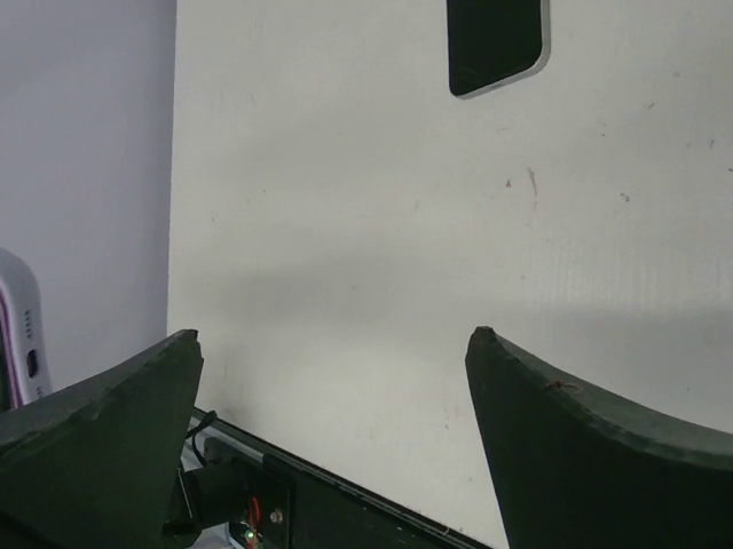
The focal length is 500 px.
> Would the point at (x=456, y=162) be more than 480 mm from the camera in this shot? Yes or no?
No
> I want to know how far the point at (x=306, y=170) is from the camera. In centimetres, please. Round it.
49 cm
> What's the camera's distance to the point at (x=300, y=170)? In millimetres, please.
492 mm
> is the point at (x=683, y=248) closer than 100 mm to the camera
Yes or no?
No
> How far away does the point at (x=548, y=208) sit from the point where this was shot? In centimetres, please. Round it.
29 cm
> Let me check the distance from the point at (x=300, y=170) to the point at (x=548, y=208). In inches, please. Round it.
11 in
